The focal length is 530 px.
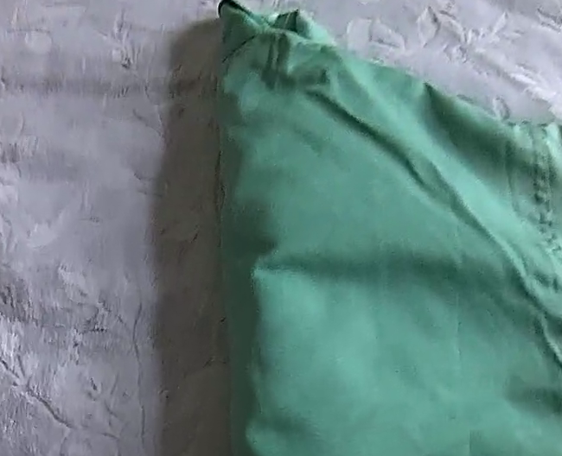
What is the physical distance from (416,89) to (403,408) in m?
0.165

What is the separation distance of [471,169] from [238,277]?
0.131 m

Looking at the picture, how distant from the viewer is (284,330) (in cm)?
21.7

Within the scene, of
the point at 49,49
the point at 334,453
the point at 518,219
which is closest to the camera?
the point at 334,453

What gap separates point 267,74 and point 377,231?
105 millimetres

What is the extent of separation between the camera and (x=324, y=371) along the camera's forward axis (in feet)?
0.691

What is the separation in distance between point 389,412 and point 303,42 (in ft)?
0.627

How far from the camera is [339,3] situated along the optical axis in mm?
359

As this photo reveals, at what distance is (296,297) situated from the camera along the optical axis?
22.5cm

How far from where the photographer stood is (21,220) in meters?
0.279

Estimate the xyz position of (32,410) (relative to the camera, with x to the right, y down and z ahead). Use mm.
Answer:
(-124, 89, 235)

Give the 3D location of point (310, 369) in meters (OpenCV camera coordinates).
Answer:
(0.013, 0.057, 0.211)

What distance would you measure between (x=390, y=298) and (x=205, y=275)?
0.099 meters

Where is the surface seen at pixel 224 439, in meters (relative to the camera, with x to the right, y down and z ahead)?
(-0.026, 0.100, 0.238)

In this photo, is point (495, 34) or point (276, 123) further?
point (495, 34)

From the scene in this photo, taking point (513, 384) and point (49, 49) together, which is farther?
point (49, 49)

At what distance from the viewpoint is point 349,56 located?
0.906ft

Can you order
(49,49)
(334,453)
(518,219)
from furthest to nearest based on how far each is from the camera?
(49,49), (518,219), (334,453)

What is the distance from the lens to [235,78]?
0.935 feet

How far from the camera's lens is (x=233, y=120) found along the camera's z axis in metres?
0.269

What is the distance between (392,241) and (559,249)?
9.3cm

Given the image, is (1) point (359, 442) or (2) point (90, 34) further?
(2) point (90, 34)

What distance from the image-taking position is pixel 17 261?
10.60 inches
